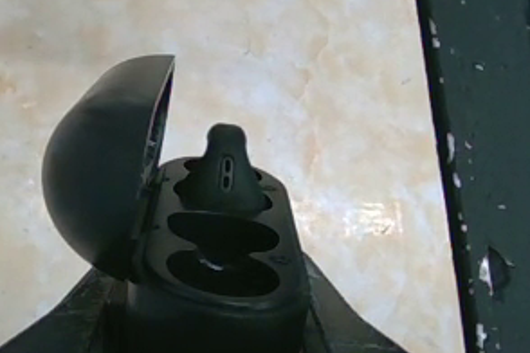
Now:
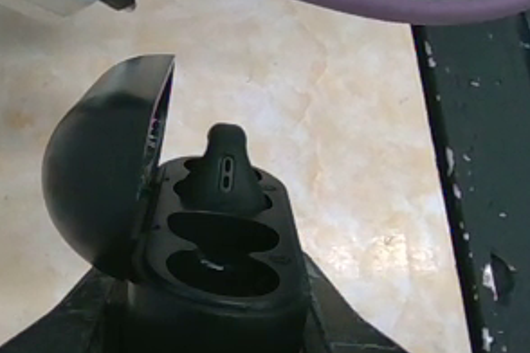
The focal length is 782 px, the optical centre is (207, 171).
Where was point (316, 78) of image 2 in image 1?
[316, 53]
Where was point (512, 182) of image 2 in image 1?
[513, 173]
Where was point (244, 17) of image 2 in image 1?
out of view
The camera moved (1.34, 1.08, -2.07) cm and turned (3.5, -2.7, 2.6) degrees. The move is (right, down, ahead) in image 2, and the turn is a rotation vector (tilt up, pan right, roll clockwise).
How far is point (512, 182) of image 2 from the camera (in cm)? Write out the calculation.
Same point in image 1: (513, 173)
Lens distortion: small
Without the rotation = (513, 173) rotated by (-3.5, 2.7, -2.6) degrees = (558, 206)
Disparity in x = 558 − 512 = 46 px
Pixels from centre = 558 − 207 = 351 px
Depth = (focal length × move right − pixels from centre × move ahead) ÷ disparity = (782 × 1.34 − 351 × (-2.07)) ÷ 46 = (1047.88 − (-726.57)) ÷ 46 = 1774.45 ÷ 46 = 38.6 cm
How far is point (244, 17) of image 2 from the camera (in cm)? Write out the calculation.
Same point in image 1: out of view, so can't triangulate
Estimated depth ≈ 41.9 cm
